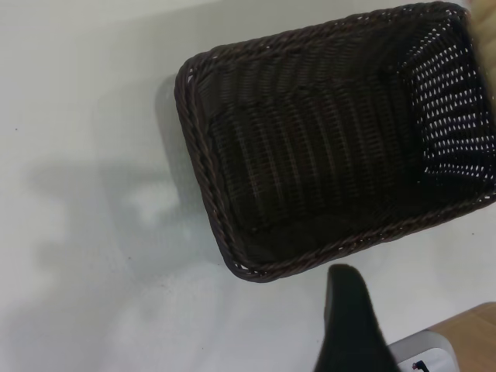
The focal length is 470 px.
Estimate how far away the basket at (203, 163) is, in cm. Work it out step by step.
Physical span ≈ 19.7 cm
Edges: (312, 26), (370, 246)
Apparent span = √((370 - 312)² + (246 - 26)²) = 228 px
Depth = focal length · physical span / apparent span = 470 · 19.7 / 228 = 40.6 cm
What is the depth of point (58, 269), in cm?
44.7
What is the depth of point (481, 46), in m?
0.440
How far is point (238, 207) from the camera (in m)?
0.476
